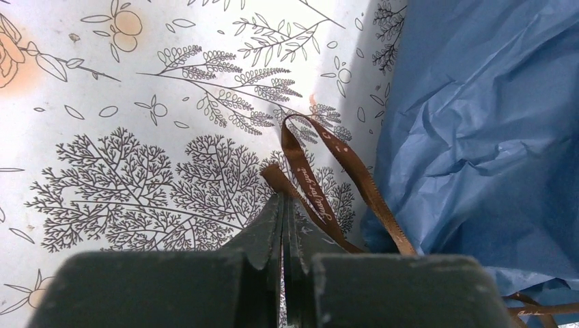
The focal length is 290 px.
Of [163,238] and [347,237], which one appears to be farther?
[347,237]

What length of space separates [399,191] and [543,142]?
59 mm

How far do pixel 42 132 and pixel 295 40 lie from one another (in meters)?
0.117

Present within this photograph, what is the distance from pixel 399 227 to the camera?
130mm

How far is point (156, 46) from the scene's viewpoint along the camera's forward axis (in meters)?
0.125

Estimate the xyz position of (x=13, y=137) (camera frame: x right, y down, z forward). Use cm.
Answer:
(-10.6, -1.1, 11.1)

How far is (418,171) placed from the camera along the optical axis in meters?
0.127

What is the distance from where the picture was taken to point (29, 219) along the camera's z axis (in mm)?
116

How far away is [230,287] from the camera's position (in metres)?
0.032

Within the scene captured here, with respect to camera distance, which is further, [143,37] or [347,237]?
[347,237]

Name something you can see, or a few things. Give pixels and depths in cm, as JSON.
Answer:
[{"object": "brown ribbon", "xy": [309, 183], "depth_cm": 15.8}, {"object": "blue paper", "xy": [478, 137], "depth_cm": 12.6}]

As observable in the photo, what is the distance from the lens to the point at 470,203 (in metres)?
0.138

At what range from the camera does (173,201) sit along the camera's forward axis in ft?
0.448

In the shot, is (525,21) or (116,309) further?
(525,21)

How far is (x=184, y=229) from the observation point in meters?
0.140

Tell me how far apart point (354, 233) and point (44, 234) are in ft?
0.498

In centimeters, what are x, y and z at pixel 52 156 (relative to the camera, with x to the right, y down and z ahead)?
(-9.6, -0.4, 11.7)

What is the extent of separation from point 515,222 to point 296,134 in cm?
10.7
